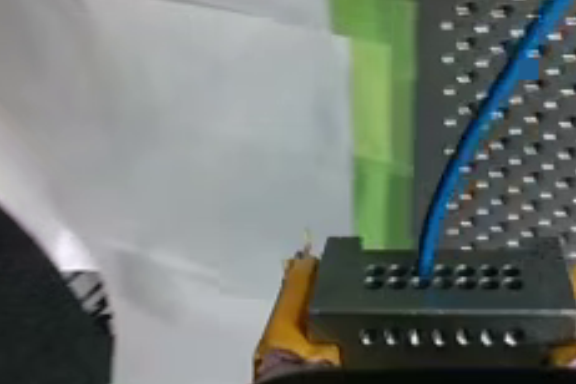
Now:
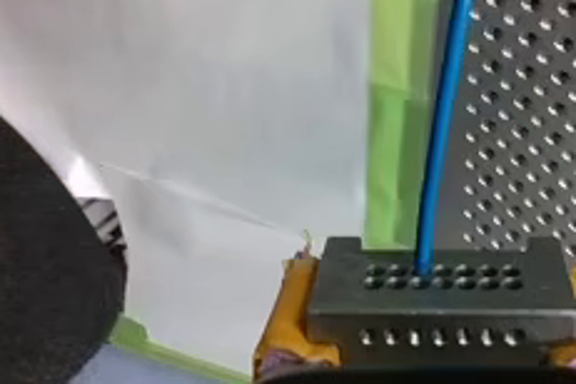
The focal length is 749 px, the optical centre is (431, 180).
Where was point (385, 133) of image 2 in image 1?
[367, 203]
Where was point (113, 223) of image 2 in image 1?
[99, 294]
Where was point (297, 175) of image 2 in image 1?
[283, 245]
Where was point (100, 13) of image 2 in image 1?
[85, 94]
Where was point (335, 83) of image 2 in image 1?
[317, 156]
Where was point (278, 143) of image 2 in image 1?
[262, 214]
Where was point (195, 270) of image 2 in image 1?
[183, 339]
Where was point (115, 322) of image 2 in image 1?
out of view
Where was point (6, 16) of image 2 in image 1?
out of view
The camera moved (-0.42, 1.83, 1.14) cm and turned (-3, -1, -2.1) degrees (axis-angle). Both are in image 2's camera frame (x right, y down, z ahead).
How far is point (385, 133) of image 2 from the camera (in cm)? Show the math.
Match in image 1: (367, 203)
Lens distortion: small
With the camera's turn undone = (367, 203) rotated by (3, 1, 2.1) degrees = (380, 162)
Parallax in y = 162 - 133 = 29 px
Pixels from centre = 162 - 180 = -18 px
Depth = (focal length * move down - pixels from centre * move ahead) / parallax = (749 * 1.83 - (-18) * 1.14) / 29 = (1370.67 - (-20.52)) / 29 = 1391.19 / 29 = 48.0 cm
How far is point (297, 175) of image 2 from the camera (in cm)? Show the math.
Match in image 1: (283, 245)
Lens distortion: small
With the camera's turn undone = (283, 245) rotated by (3, 1, 2.1) degrees = (295, 200)
Parallax in y = 200 - 175 = 25 px
Pixels from centre = 200 - 180 = 20 px
Depth = (focal length * move down - pixels from centre * move ahead) / parallax = (749 * 1.83 - 20 * 1.14) / 25 = (1370.67 - 22.8) / 25 = 1347.87 / 25 = 53.9 cm
